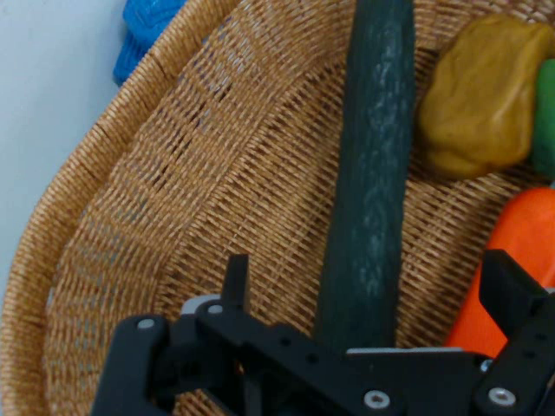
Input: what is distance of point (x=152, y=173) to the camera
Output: 30cm.
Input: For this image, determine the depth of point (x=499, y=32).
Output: 26cm.
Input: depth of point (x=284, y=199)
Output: 31cm.
